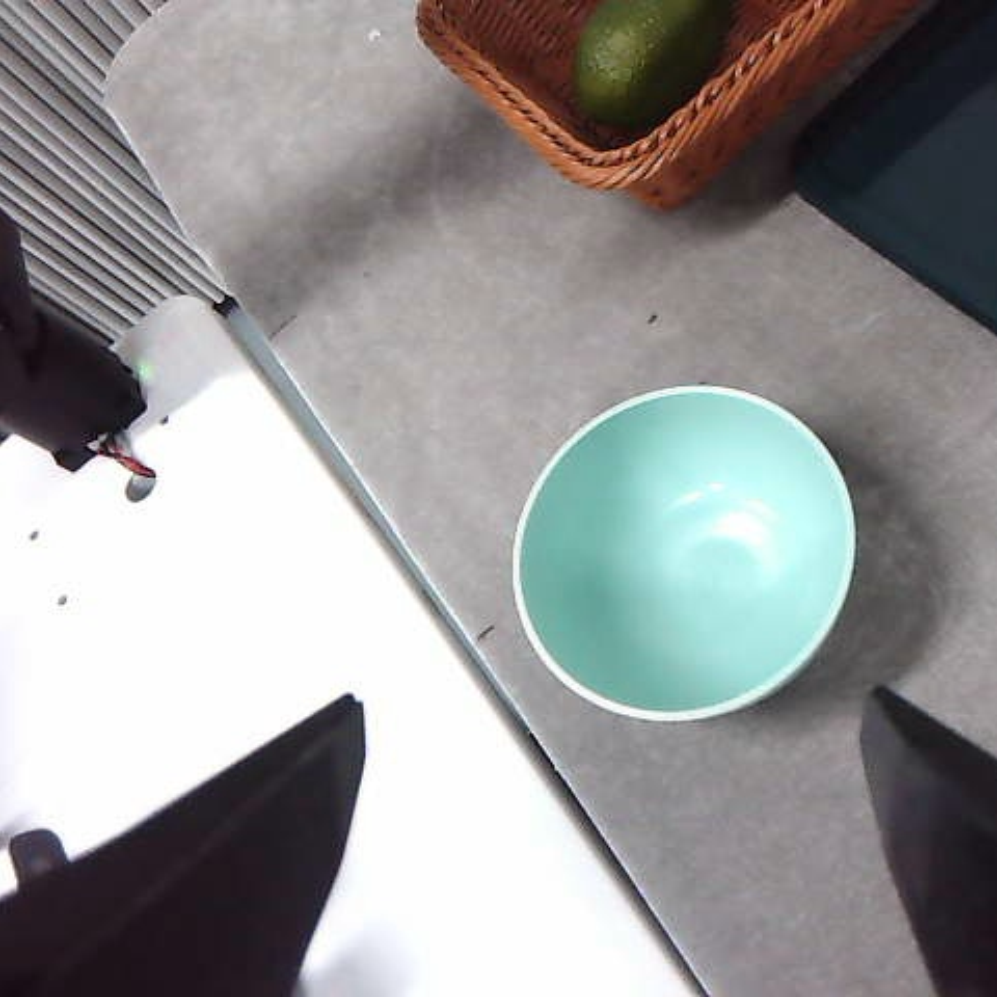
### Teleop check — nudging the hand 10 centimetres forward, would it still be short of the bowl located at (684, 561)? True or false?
true

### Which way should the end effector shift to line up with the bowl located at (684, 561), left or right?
right

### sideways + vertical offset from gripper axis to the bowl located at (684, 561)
right: 2.8 centimetres, down: 8.7 centimetres

